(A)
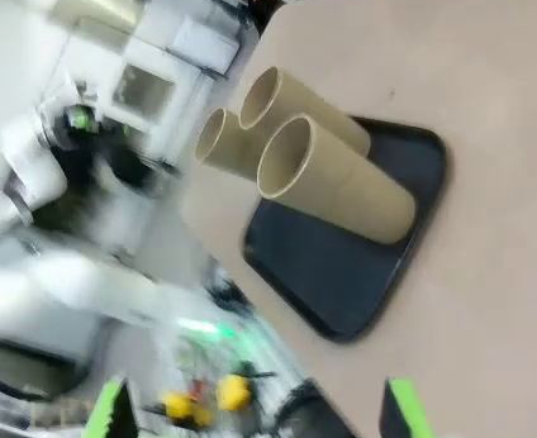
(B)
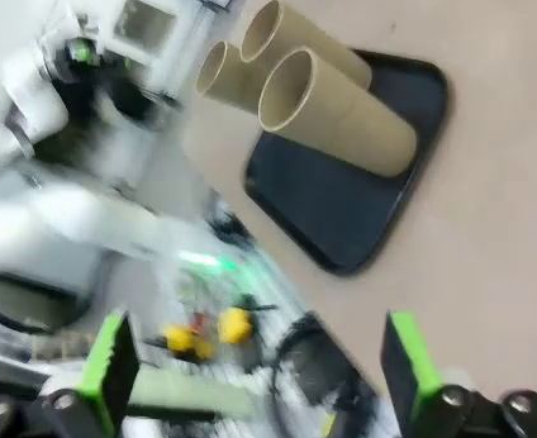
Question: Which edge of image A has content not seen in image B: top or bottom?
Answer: top

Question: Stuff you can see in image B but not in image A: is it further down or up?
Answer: down

